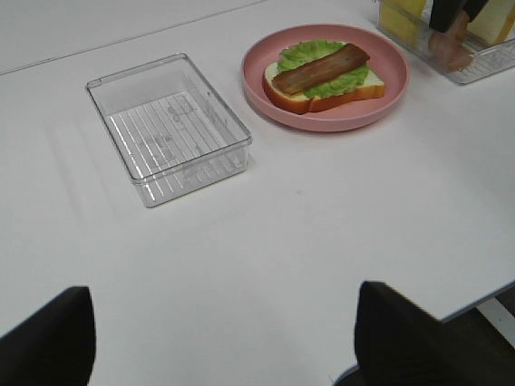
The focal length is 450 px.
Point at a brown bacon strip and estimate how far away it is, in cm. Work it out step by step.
Position in the image: (322, 70)
Opposite edges: (278, 88), (364, 50)
Apparent size = sqrt((364 - 278)**2 + (88 - 50)**2) = 94 px
Real size ~ 12.1 cm
Distance from the camera = focal length * real size / apparent size = 450 * 12.1 / 94 = 57.9 cm
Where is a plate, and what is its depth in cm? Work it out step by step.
Position in the image: (386, 61)
Opposite edges: (243, 77), (409, 77)
Apparent size = 409 - 243 = 166 px
Real size ~ 20.4 cm
Distance from the camera = focal length * real size / apparent size = 450 * 20.4 / 166 = 55.3 cm
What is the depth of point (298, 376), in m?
0.351
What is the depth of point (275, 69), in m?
0.585
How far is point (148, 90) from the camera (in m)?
0.580
